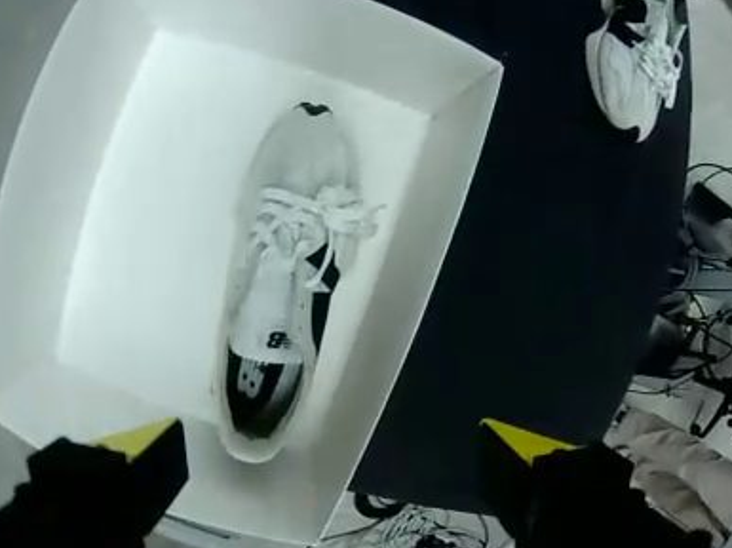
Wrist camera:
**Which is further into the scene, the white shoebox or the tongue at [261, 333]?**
It would be the white shoebox.

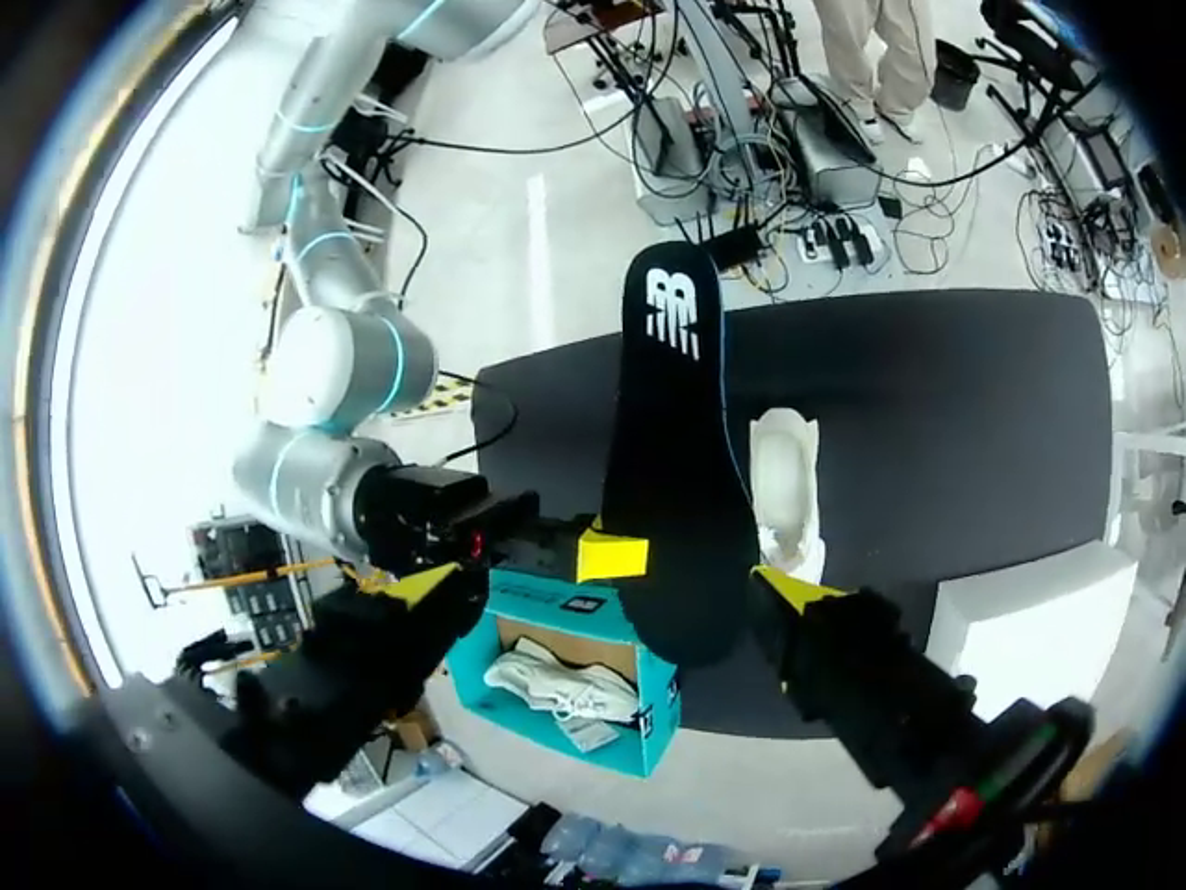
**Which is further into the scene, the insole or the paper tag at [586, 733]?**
It would be the paper tag.

